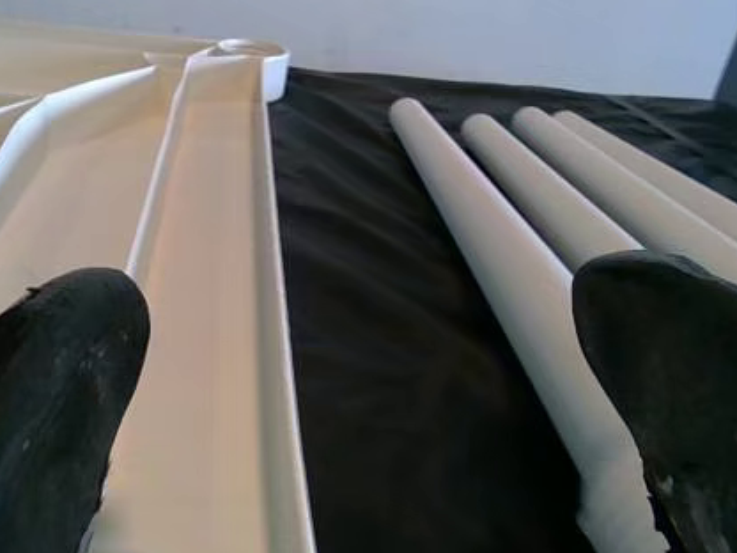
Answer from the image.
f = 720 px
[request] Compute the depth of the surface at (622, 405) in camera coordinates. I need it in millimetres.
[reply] about 97 mm
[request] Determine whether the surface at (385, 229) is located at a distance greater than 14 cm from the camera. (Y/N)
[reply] Y
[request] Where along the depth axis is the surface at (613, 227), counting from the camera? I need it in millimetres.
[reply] about 340 mm
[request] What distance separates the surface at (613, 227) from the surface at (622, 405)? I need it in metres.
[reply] about 0.259 m
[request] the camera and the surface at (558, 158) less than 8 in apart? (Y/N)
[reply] N
